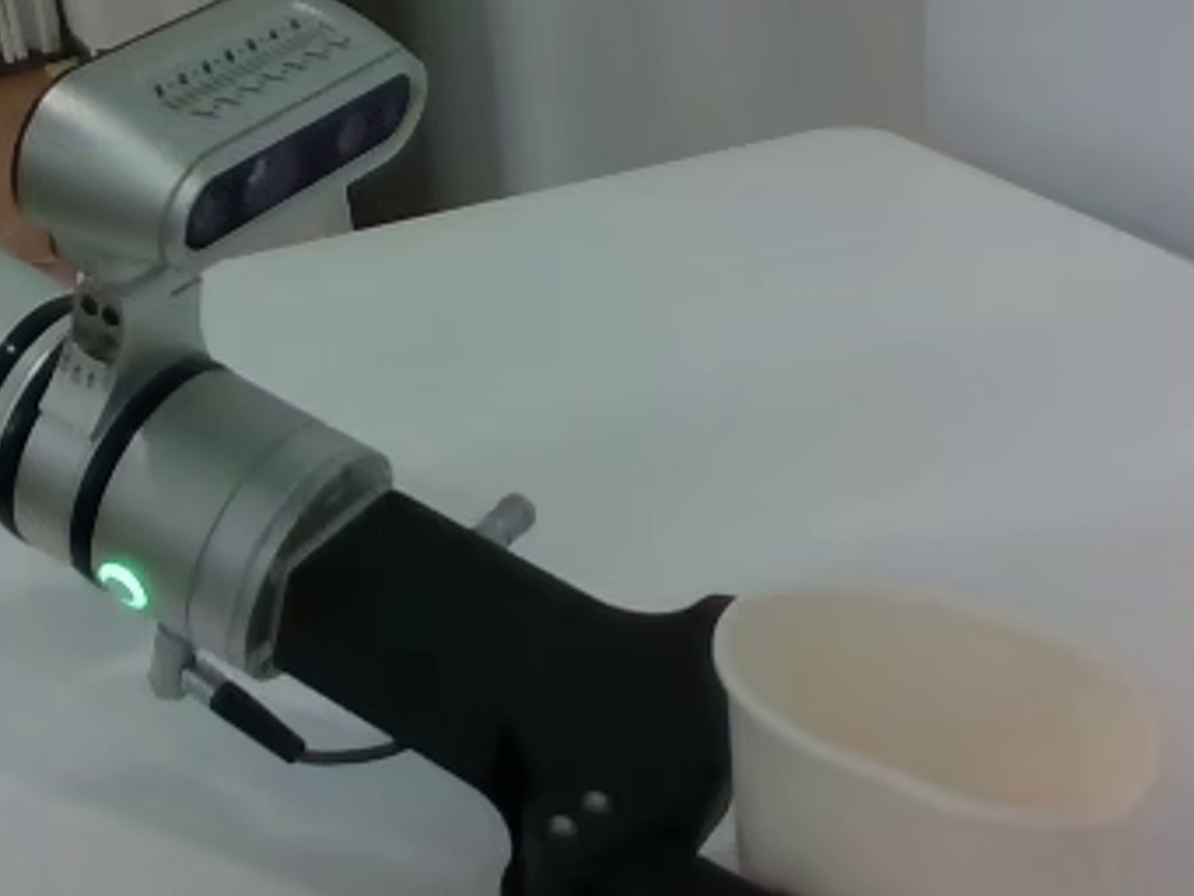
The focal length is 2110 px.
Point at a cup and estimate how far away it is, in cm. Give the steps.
Position in the image: (936, 845)
Edges: (745, 865), (1121, 825)
Apparent size = √((1121 - 745)² + (865 - 825)²) = 378 px
True size ≈ 7.1 cm
Depth = focal length · true size / apparent size = 2110 · 7.1 / 378 = 39.6 cm
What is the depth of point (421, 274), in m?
0.891
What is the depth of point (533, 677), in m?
0.445
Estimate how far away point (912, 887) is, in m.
0.403
